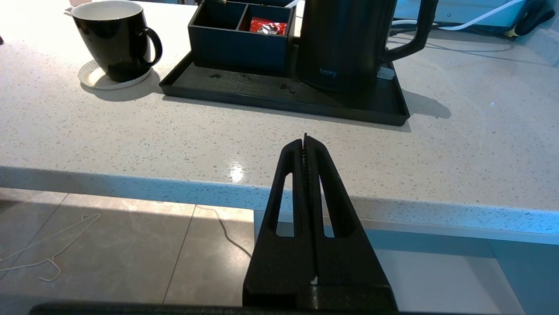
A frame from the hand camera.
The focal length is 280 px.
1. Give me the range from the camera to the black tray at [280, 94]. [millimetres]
399 mm
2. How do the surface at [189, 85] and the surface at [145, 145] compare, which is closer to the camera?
The surface at [145, 145]
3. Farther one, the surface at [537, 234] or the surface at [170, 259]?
The surface at [170, 259]
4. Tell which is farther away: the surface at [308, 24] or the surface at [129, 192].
The surface at [308, 24]
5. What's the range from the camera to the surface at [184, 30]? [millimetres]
509 mm
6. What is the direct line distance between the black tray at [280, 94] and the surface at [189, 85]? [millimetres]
128 mm
